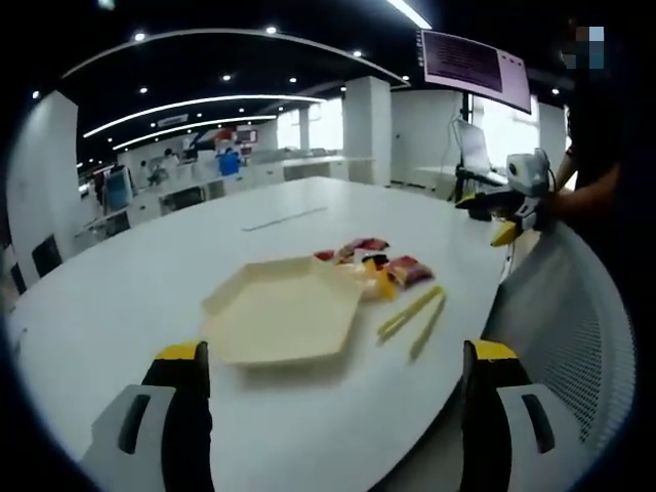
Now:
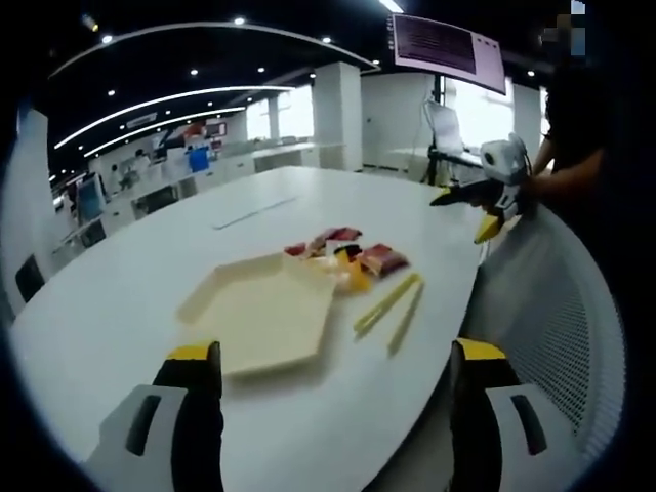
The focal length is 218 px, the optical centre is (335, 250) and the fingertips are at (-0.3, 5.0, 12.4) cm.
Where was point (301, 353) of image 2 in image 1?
[325, 350]
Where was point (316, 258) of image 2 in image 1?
[344, 265]
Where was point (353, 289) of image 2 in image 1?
[378, 296]
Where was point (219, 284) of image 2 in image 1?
[248, 281]
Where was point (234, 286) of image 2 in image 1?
[261, 285]
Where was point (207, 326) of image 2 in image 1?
[232, 319]
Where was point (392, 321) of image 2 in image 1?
[414, 329]
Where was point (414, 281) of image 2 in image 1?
[437, 293]
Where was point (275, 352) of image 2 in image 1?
[298, 348]
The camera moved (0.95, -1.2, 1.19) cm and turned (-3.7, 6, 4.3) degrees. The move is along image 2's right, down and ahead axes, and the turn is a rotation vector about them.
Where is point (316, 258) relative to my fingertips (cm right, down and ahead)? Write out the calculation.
Match in image 1: (344, 265)
Lens distortion: small
With the camera's turn undone = (344, 265) rotated by (3.7, -6, -4.3) degrees = (322, 251)
Disparity in y = 251 − 258 = -7 px, too small to triangulate
Estimated depth ≈ 36.4 cm
Right of the camera = (x − centre x) × depth ÷ focal length = (316 − 335) × 36.4 ÷ 218 = -3.2 cm
Down from the camera = (y − centre y) × depth ÷ focal length = (258 − 250) × 36.4 ÷ 218 = 1.3 cm
From the fingertips = (right, down, depth) − fingertips = (-3.2, 1.3, 36.4) − (-0.3, 5.0, 12.4) = (-2.9, -3.7, 24.0) cm
Would the fingertips close on that exact spot? no
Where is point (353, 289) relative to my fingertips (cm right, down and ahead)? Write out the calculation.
Match in image 1: (378, 296)
Lens distortion: too large to triangulate
Estimated depth ≈ 30.7 cm
Right of the camera = (x − centre x) × depth ÷ focal length = (353 − 335) × 30.7 ÷ 218 = 2.5 cm
Down from the camera = (y − centre y) × depth ÷ focal length = (289 − 250) × 30.7 ÷ 218 = 5.5 cm
From the fingertips = (right, down, depth) − fingertips = (2.5, 5.5, 30.7) − (-0.3, 5.0, 12.4) = (2.8, 0.5, 18.3) cm
Would the fingertips close on that exact spot? no
